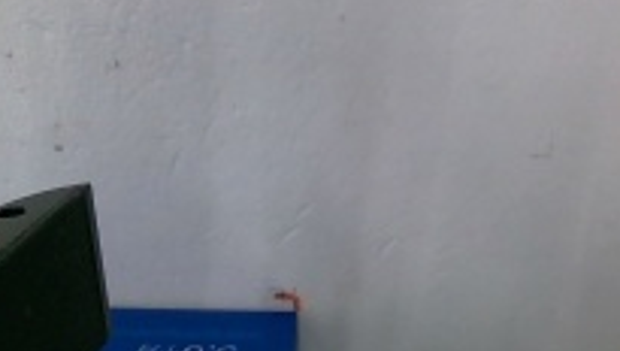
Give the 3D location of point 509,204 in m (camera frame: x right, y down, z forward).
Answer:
(0.069, 0.010, 0.222)

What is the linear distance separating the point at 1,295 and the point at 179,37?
0.471 ft

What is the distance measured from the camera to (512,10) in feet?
0.662

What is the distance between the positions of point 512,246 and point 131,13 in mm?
147

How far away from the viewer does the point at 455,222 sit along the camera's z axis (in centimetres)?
22.4

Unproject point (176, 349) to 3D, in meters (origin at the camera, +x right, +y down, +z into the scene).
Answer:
(-0.042, 0.056, 0.212)

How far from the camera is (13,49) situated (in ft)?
0.687

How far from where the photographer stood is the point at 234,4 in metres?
0.203

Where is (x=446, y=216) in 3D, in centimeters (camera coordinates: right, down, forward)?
(4.7, 1.4, 22.4)

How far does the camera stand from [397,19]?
0.204 meters

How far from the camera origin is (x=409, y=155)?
21.7 cm

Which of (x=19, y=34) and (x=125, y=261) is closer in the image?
(x=19, y=34)

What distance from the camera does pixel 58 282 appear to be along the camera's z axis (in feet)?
0.287

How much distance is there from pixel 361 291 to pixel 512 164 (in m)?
0.069

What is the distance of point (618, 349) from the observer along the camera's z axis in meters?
0.240

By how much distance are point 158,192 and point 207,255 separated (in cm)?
2.8

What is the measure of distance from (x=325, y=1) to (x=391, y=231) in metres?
0.080

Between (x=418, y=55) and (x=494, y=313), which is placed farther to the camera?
(x=494, y=313)

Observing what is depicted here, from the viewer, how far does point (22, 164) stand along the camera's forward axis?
22.1 cm

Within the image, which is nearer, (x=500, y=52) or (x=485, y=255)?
(x=500, y=52)

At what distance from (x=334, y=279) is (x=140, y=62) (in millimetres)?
97
